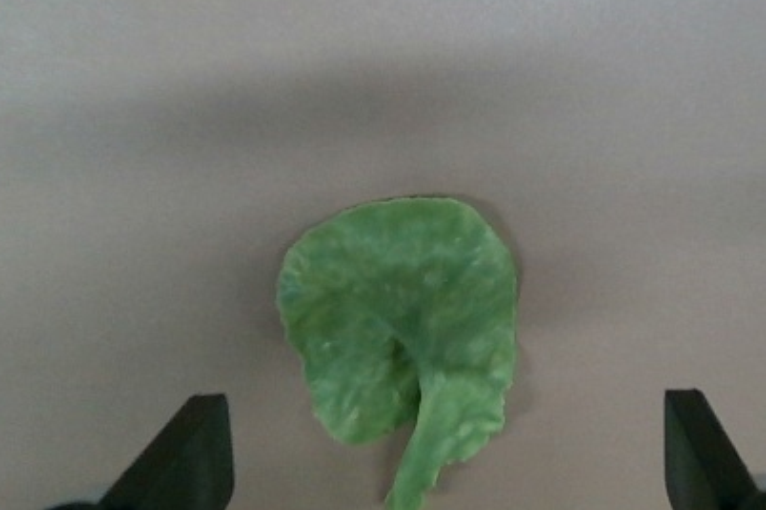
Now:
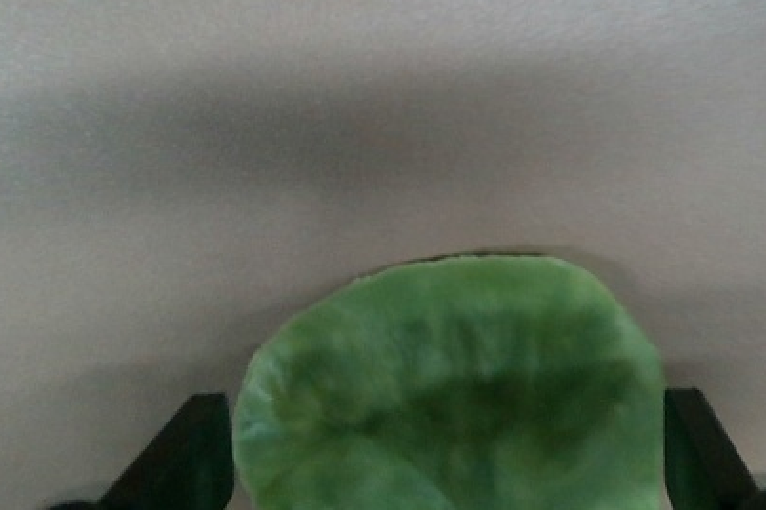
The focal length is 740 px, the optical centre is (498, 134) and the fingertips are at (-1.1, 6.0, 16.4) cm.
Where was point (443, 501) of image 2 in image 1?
[391, 330]
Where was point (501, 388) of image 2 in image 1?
[423, 270]
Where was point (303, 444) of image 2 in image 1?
[315, 299]
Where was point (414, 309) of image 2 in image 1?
[376, 227]
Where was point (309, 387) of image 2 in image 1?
[319, 267]
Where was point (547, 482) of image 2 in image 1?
[448, 320]
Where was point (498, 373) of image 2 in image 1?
[422, 263]
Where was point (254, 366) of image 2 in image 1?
[288, 256]
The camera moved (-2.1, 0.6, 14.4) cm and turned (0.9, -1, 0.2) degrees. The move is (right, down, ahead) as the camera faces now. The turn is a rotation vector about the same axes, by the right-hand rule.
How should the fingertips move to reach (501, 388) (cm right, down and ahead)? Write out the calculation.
Match in image 1: (423, 270)
Lens distortion: small
Without the rotation = (423, 270) rotated by (-0.9, 1, -0.2) degrees = (436, 282)
Shift in y = 282 - 388 = -106 px
Pixels from centre = 282 - 134 = 148 px
Depth = (focal length * move down - pixels from centre * move ahead) / shift = (740 * 0.6 - 148 * 14.4) / (-106) = (444 - 2131.2) / (-106) = -1687.2 / (-106) = 15.9 cm
Right of the camera = (x - centre x) * depth / focal length = (501 - 498) * 15.9 / 740 = 0.1 cm
Down from the camera = (y - centre y) * depth / focal length = (388 - 134) * 15.9 / 740 = 5.5 cm
From the fingertips = (right, down, depth) - fingertips = (0.1, 5.5, 15.9) - (-1.1, 6.0, 16.4) = (1.2, -0.5, -0.5) cm
Between the fingers? yes
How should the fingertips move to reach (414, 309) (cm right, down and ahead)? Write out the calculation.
Match in image 1: (376, 227)
Lens distortion: small
Without the rotation = (376, 227) rotated by (-0.9, 1, -0.2) degrees = (389, 239)
Shift in y = 239 - 309 = -70 px
Pixels from centre = 239 - 134 = 105 px
Depth = (focal length * move down - pixels from centre * move ahead) / shift = (740 * 0.6 - 105 * 14.4) / (-70) = (444 - 1512) / (-70) = -1068 / (-70) = 15.3 cm
Right of the camera = (x - centre x) * depth / focal length = (414 - 498) * 15.3 / 740 = -1.7 cm
Down from the camera = (y - centre y) * depth / focal length = (309 - 134) * 15.3 / 740 = 3.6 cm
From the fingertips = (right, down, depth) - fingertips = (-1.7, 3.6, 15.3) - (-1.1, 6.0, 16.4) = (-0.6, -2.4, -1.1) cm
Between the fingers? no
